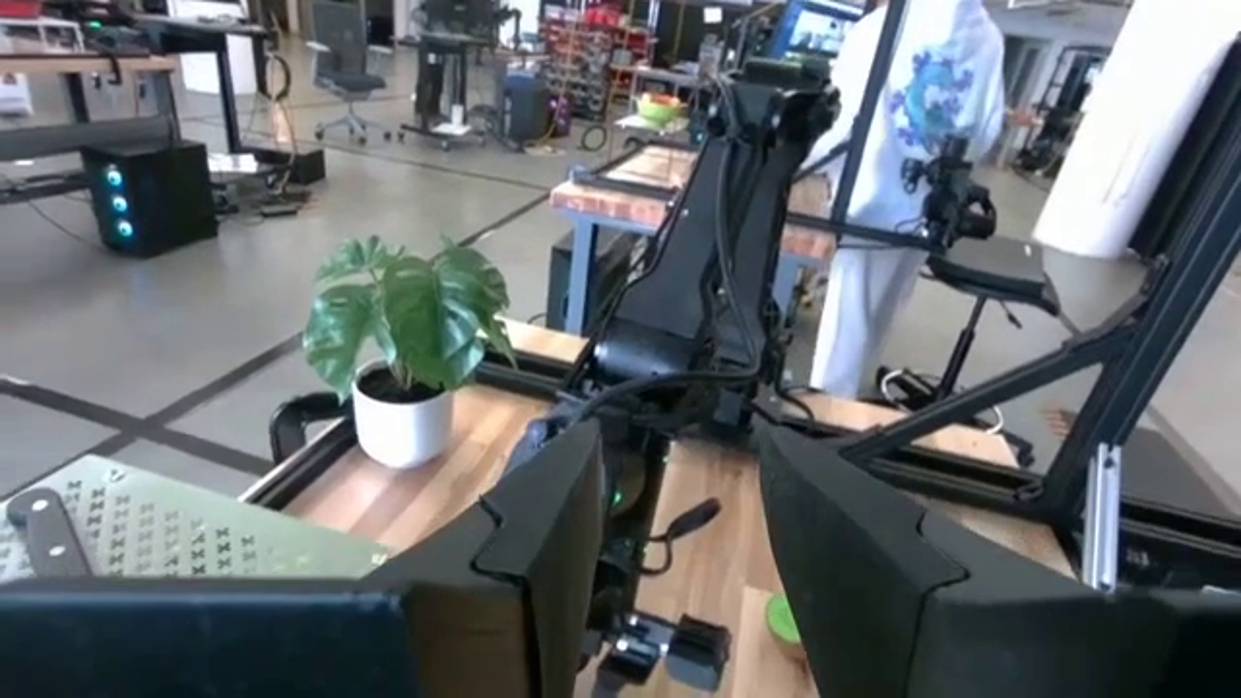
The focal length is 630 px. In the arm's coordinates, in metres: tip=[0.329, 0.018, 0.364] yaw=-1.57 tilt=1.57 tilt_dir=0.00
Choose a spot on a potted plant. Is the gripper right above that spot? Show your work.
Potted plant: pixel (415, 303)
Spot straight below the gripper: below the image
Offset right in the image ≈ -0.164 m
Offset up in the image ≈ 0.393 m
Image right, in the arm's axes = (cos(yaw), sin(yaw)) = (cos(-1.57), sin(-1.57)) = (0.001, -1.000)
Image up, in the arm's axes = (-sin(yaw), cos(yaw)) = (1.000, 0.001)
Move = offset right · image right + offset up · image up = -0.164 · (0.001, -1.000) + 0.393 · (1.000, 0.001) = (0.393, 0.164) m
Target = tip + move = (0.329, 0.018) + (0.393, 0.164) = (0.722, 0.182) m
Length of the move = √(0.393² + 0.164²) = 0.426 m
Lined up (within 0.02 m)? 0.426 ≥ 0.02, so no
